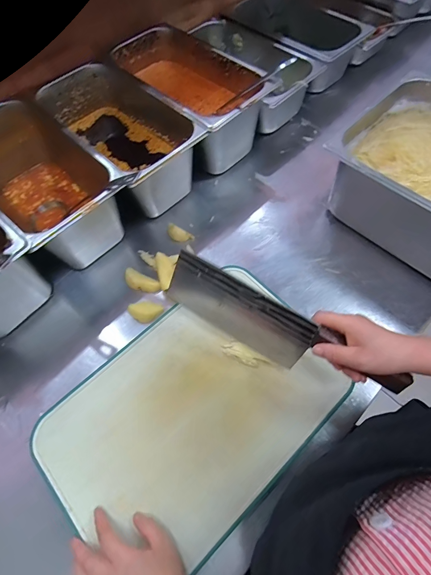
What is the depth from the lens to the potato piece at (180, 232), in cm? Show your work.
Edges: (168, 225), (193, 239)
True span across the view ≈ 5.3 cm
Span in the image = √((193 − 168)² + (239 − 225)²) = 29 px
Focal length ≈ 320 px
Distance from the camera = focal length × true span ÷ span in the image = 320 × 5.3 ÷ 29 = 58.5 cm
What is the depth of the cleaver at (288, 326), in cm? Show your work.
Edges: (174, 272), (398, 393)
True span across the view ≈ 33.1 cm
Span in the image = √((398 − 174)² + (393 − 272)²) = 255 px
Distance from the camera = focal length × true span ÷ span in the image = 320 × 33.1 ÷ 255 = 41.5 cm
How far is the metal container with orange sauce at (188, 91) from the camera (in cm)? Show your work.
Edges: (145, 31), (249, 151)
True span across the view ≈ 32.1 cm
Span in the image = √((249 − 145)² + (151 − 31)²) = 159 px
Distance from the camera = focal length × true span ÷ span in the image = 320 × 32.1 ÷ 159 = 64.6 cm
